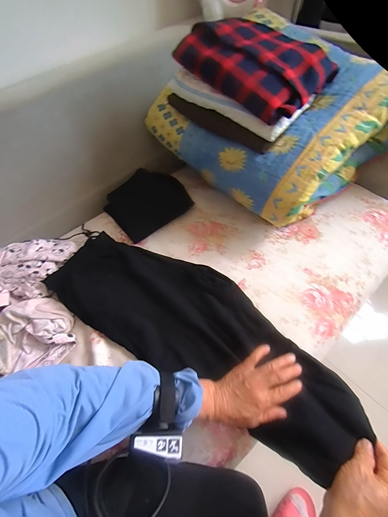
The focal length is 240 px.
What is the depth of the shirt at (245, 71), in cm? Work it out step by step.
Edge pixels: (194, 24), (309, 100)
Actual size ≈ 29.0 cm
Size in pixels = sqrt((309 - 194)^2 + (100 - 24)^2) = 138 px
Distance from the camera = focal length * actual size / size in pixels = 240 * 29.0 / 138 = 50.4 cm
